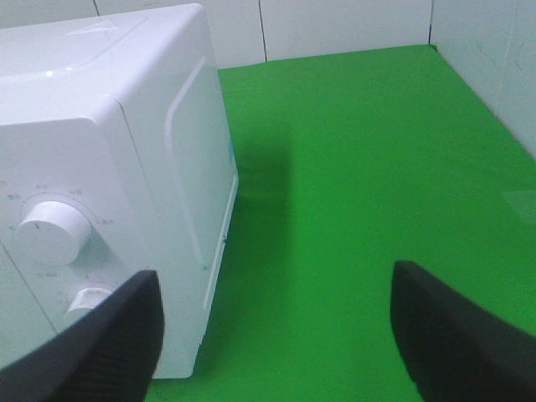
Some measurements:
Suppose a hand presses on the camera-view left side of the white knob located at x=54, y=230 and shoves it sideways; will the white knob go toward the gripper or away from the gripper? toward the gripper
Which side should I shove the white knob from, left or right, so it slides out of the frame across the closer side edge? right
